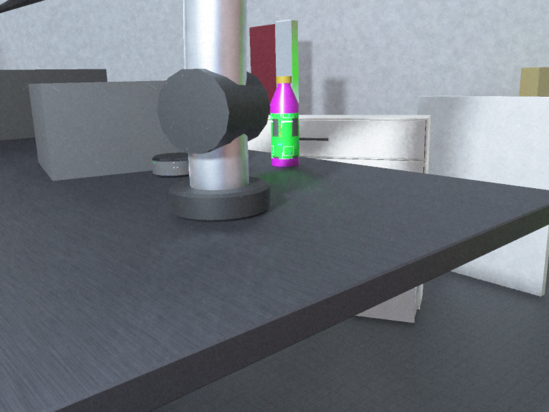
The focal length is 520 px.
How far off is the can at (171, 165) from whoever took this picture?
36.6 inches.
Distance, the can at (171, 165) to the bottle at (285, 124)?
Approximately 9.2 inches.
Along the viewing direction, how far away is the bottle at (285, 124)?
The camera is 39.8 inches from the bottle at (285, 124).
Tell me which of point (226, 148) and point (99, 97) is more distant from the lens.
Point (99, 97) is the farther one.
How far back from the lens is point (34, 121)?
Its depth is about 43.6 inches.
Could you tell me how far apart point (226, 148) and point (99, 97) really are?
About 16.5 inches, straight-line.
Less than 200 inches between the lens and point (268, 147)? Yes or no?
yes
